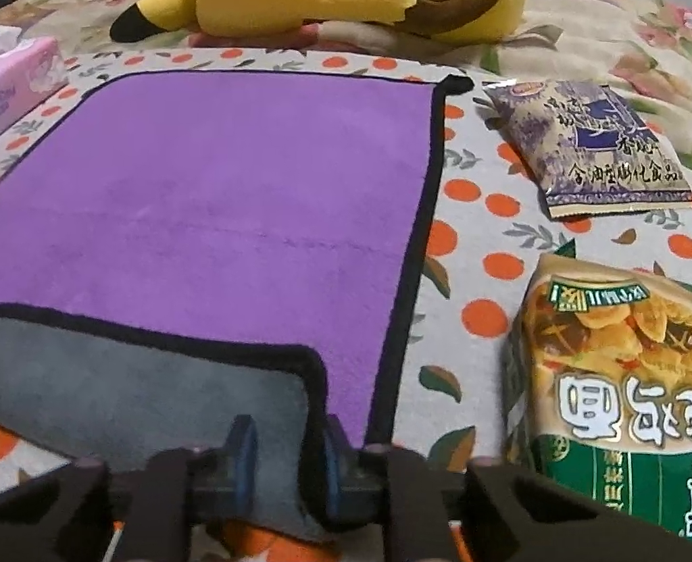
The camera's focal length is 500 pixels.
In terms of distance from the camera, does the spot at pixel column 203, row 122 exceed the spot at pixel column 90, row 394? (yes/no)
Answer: yes
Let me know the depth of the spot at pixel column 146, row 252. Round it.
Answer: around 24 centimeters
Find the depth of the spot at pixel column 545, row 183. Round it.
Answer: around 27 centimeters
